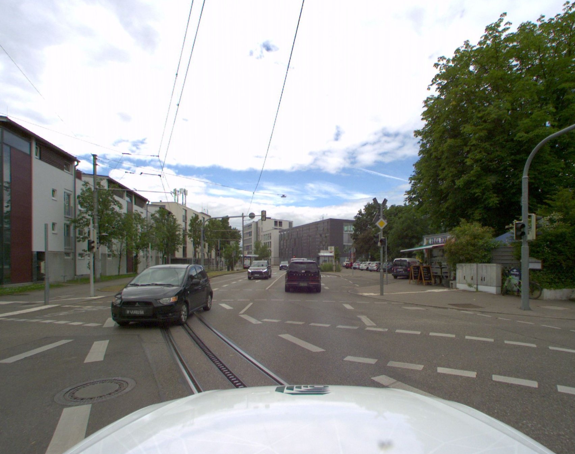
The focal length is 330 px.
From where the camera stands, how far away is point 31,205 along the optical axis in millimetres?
25097

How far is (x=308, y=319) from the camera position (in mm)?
8838

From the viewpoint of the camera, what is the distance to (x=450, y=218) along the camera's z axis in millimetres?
27477

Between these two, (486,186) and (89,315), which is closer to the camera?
(89,315)

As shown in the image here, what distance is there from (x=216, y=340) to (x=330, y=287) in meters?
14.6

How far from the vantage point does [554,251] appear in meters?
12.9

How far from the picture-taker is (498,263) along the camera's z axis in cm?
1525

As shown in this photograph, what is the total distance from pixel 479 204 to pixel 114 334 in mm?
22847

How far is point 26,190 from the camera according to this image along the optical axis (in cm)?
2471

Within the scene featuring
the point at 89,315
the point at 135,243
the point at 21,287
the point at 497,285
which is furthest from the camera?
the point at 135,243

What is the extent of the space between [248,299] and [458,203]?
642 inches

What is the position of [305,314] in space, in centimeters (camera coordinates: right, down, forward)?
(55, 260, 957)

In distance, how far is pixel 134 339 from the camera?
6.57 m

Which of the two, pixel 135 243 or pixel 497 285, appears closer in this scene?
pixel 497 285

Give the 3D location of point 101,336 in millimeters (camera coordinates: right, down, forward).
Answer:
(-3915, 2299, 6857)

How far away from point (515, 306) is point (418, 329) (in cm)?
706

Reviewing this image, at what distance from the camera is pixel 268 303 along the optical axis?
11991 mm

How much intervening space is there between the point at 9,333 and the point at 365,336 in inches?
321

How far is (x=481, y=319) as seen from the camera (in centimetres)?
900

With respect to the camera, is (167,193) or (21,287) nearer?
(21,287)

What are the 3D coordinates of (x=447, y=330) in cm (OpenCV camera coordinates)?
(363, 230, 707)

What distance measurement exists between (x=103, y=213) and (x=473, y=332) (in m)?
31.9

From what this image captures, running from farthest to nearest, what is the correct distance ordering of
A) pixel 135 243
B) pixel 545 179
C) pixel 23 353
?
pixel 135 243 → pixel 545 179 → pixel 23 353
